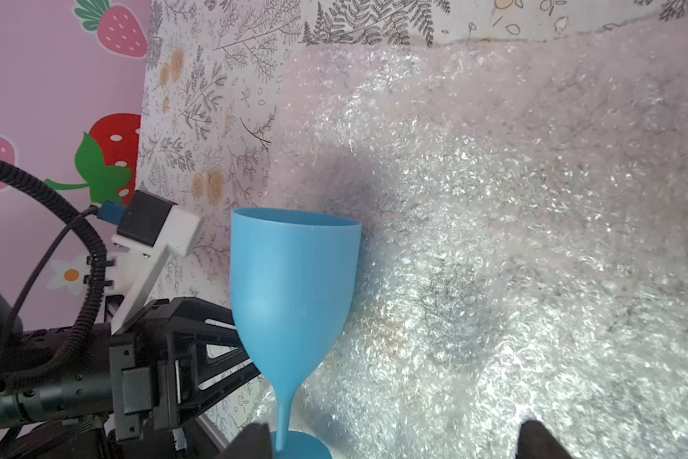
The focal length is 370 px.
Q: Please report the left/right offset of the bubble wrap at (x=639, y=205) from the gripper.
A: Right by 10.9 cm.
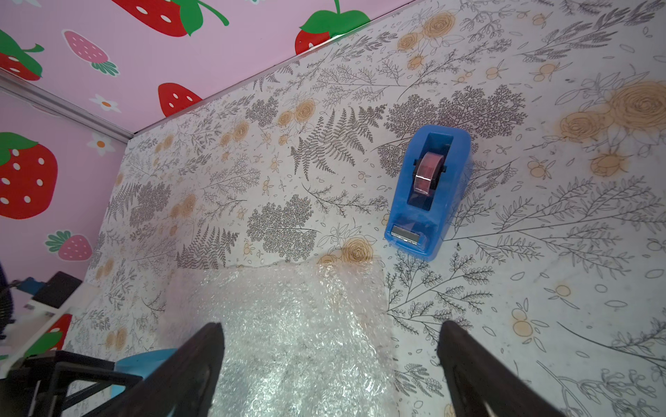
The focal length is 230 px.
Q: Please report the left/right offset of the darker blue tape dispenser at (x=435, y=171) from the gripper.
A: Right by 9.4 cm.
